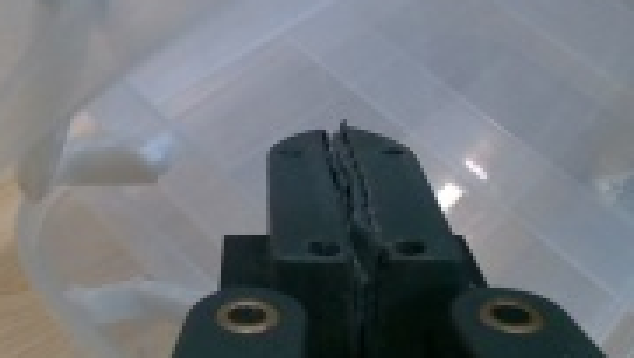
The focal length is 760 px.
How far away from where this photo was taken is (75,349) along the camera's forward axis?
0.304m

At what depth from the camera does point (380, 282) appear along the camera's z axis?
0.272ft

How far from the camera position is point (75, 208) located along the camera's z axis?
13.15 inches

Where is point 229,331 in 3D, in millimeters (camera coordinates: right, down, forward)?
(-8, 14, 71)

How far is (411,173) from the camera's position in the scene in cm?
10.5

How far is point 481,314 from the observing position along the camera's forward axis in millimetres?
75

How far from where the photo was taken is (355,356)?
8.4 centimetres

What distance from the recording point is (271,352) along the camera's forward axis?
2.68 inches

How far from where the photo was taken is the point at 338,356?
83mm

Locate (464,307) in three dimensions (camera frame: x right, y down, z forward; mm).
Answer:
(14, 12, 76)

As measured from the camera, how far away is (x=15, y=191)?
13.46 inches
